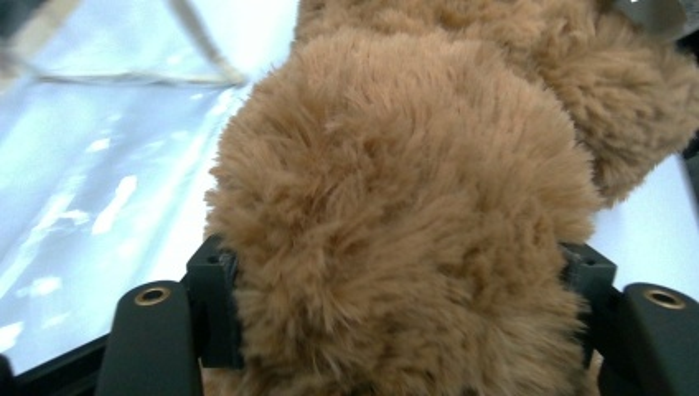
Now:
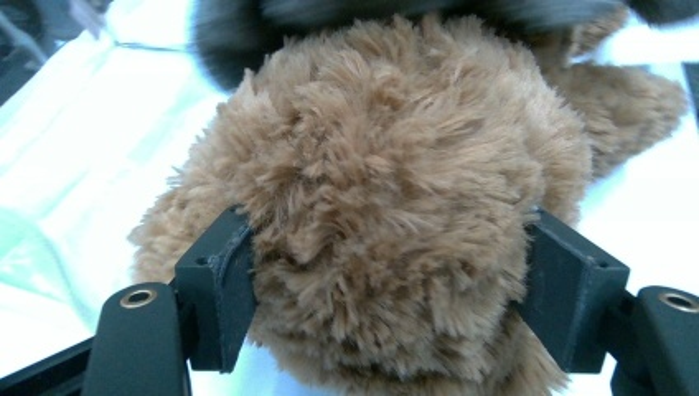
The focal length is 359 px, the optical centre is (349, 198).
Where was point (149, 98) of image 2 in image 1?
[83, 144]
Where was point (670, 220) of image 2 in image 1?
[654, 252]
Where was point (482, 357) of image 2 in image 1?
out of view
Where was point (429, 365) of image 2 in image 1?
out of view
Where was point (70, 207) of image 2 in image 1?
[0, 288]
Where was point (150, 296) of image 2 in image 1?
on the gripper
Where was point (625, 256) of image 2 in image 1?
hidden
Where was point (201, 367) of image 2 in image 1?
on the gripper
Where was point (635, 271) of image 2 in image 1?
hidden
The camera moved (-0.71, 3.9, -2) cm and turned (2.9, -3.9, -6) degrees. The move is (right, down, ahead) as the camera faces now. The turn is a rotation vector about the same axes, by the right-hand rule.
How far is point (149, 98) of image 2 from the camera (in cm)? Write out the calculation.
Match in image 1: (83, 144)
Lens distortion: small
With the camera's turn undone = (83, 144) rotated by (-2.9, 3.9, 6) degrees = (127, 140)
Disparity in y = 140 − 98 = 42 px
Pixels from centre = 140 − 198 = -58 px
Depth = (focal length × move down − pixels from centre × move ahead) ÷ disparity = (359 × 3.9 − (-58) × (-2)) ÷ 42 = (1400.1 − 116) ÷ 42 = 1284.1 ÷ 42 = 30.6 cm
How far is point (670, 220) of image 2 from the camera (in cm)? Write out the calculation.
Match in image 1: (654, 252)
Lens distortion: small
With the camera's turn undone = (654, 252) rotated by (-2.9, 3.9, 6) degrees = (694, 310)
Disparity in y = 310 − 220 = 90 px
Pixels from centre = 310 − 198 = 112 px
Depth = (focal length × move down − pixels from centre × move ahead) ÷ disparity = (359 × 3.9 − 112 × (-2)) ÷ 90 = (1400.1 − (-224)) ÷ 90 = 1624.1 ÷ 90 = 18.0 cm
